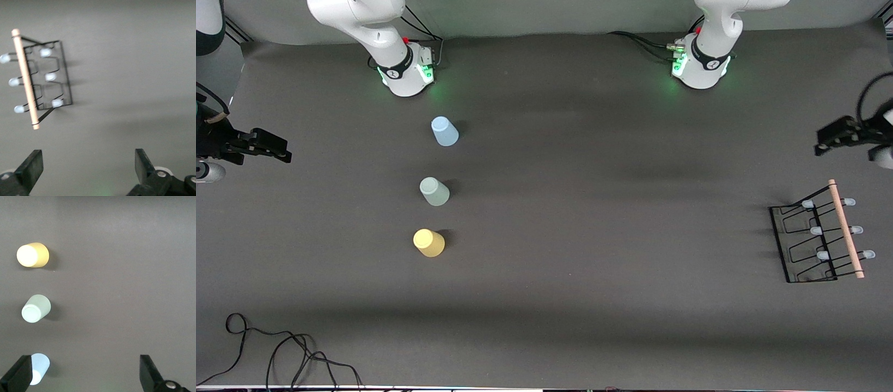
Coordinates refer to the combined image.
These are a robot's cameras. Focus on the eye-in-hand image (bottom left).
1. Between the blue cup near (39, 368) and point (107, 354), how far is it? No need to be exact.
Approx. 24 centimetres.
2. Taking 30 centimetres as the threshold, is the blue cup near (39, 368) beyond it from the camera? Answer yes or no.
Yes.
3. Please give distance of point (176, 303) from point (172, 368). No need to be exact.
Approx. 25 centimetres.
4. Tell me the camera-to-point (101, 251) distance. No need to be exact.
Approx. 57 centimetres.
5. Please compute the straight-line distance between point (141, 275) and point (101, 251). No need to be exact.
Approx. 15 centimetres.
